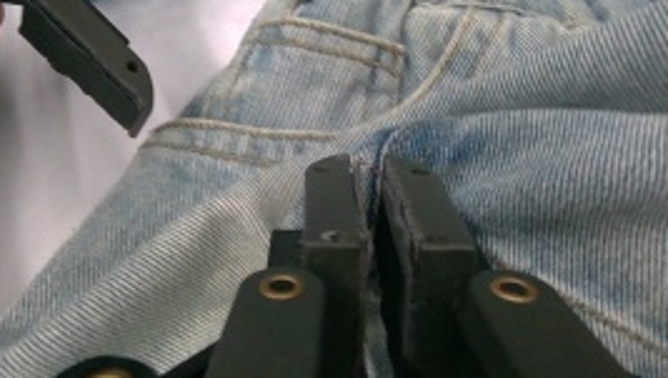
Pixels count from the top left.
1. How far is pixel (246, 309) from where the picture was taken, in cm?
6.5
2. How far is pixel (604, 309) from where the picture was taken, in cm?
9.7
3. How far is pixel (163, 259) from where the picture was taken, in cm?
10.6
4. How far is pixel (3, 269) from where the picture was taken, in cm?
16.1
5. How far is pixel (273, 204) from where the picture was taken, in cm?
11.9
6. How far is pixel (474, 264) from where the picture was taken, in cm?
7.5
